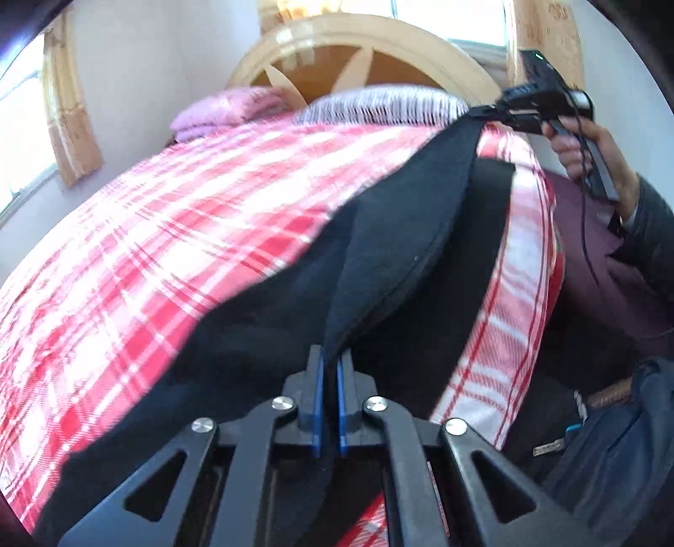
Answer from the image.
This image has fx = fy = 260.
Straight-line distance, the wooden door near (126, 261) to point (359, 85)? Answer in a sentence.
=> I'd need a view that shows the wooden door, and this one doesn't.
Please tell me the depth of the red-and-white plaid bed near (169, 236) as seen from the camera. Tell me briefly.
=> It's roughly 323 mm from the lens.
